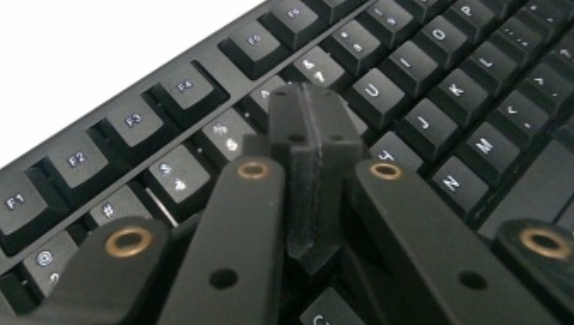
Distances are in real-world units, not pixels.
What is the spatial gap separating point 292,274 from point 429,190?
43 millimetres

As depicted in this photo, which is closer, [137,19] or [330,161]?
[330,161]

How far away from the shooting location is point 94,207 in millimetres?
99

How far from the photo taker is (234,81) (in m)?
0.122

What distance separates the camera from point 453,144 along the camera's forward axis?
12.5 cm

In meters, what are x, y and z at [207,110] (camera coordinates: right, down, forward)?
(-0.025, -0.017, 0.117)

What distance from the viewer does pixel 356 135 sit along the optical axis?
0.084 m

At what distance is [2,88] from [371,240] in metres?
0.138

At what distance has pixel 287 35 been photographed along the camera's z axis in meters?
0.129

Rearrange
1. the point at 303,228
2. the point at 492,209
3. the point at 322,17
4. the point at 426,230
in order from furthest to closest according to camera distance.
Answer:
the point at 322,17 > the point at 492,209 > the point at 303,228 > the point at 426,230

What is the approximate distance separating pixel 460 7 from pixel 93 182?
0.144 metres

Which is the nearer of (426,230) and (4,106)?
(426,230)

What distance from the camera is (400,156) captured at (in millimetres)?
117

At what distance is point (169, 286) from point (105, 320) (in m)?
0.015

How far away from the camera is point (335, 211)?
0.088 meters

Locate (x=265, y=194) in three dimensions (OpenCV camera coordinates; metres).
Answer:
(-0.004, 0.006, 0.070)

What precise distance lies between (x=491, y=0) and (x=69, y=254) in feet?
0.564

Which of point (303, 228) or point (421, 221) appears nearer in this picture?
point (421, 221)

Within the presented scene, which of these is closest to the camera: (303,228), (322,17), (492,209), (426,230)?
(426,230)

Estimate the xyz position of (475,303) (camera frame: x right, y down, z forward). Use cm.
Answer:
(2.5, 1.9, 5.1)

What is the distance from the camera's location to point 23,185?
3.86 inches

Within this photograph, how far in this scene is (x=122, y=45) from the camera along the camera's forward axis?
0.141m

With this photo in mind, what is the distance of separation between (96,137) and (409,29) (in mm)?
115
